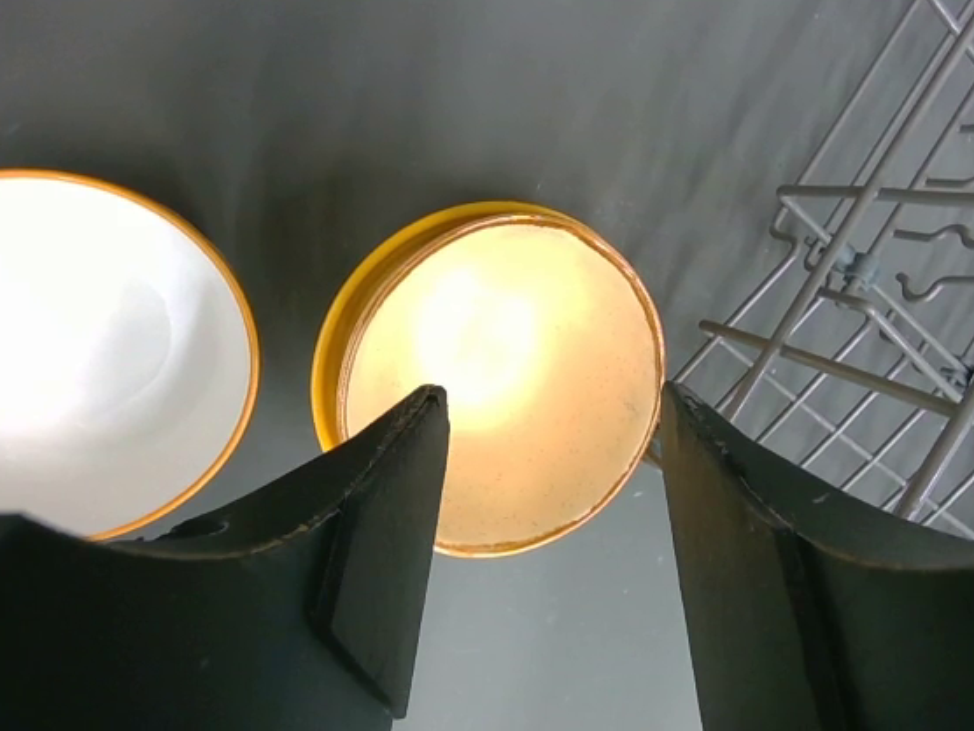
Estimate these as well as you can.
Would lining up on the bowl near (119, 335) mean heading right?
Nope.
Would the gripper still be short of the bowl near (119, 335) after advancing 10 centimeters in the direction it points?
Nope.
